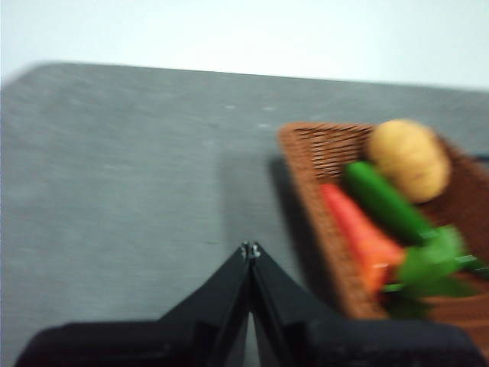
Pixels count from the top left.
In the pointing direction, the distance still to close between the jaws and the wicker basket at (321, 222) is 4.0 inches.
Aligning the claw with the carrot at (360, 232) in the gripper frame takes 3.3 inches to the right and 2.1 inches down.
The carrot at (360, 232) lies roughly 6.1 inches from the fingertips.
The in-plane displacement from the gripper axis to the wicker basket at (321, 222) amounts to 1.9 inches to the right and 1.5 inches down.
